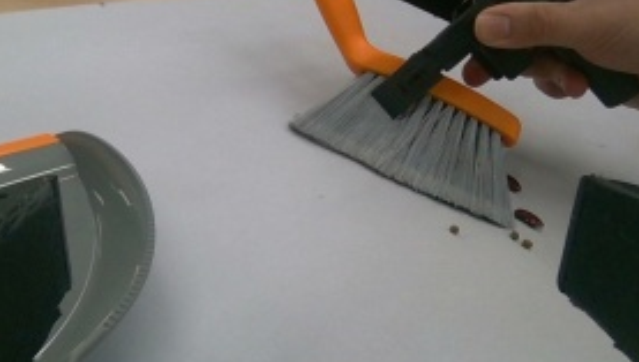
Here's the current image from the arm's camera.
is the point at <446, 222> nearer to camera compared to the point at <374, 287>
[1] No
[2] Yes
1
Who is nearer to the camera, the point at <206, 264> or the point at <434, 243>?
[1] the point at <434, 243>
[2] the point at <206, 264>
2
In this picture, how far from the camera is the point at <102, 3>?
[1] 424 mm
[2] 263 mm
1
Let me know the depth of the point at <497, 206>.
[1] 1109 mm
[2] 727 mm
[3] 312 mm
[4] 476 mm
3
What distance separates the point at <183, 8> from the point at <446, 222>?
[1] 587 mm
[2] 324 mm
2
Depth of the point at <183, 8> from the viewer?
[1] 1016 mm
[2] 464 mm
2
